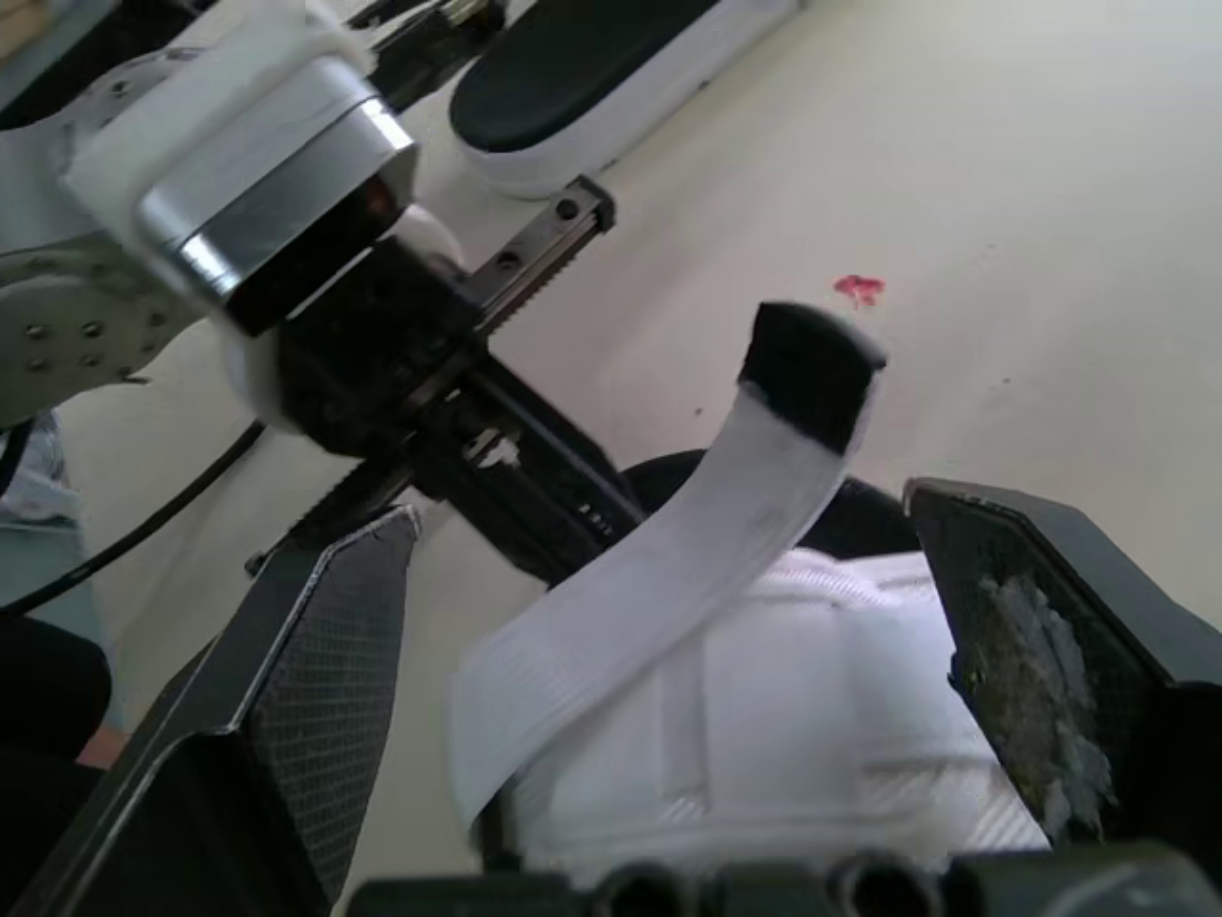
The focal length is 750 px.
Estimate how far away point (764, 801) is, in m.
0.10
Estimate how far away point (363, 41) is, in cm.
11.2
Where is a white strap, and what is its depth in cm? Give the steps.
Location: (766, 478)
Edge pixels: (451, 773), (803, 434)
Size in pixels = √((803 - 451)² + (773 - 434)²) = 489 px
Physical size ≈ 8.0 cm
Depth = focal length × physical size / size in pixels = 750 × 8.0 / 489 = 12.3 cm
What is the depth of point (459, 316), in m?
0.15
